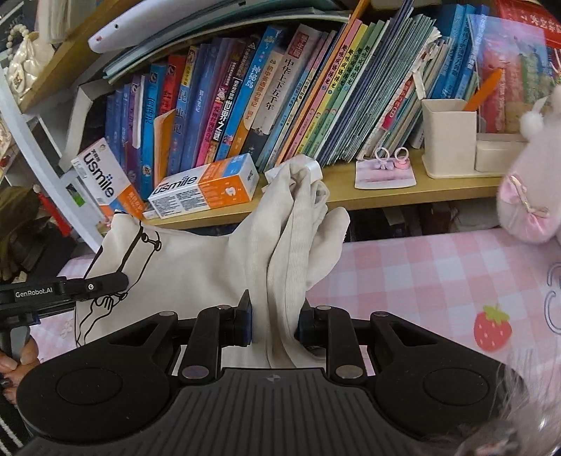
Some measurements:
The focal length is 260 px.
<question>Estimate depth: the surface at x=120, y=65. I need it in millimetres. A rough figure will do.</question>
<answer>224 millimetres.</answer>
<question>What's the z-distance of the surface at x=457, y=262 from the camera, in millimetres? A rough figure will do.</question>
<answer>195 millimetres.</answer>
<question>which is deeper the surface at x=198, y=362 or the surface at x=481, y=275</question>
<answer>The surface at x=481, y=275.</answer>
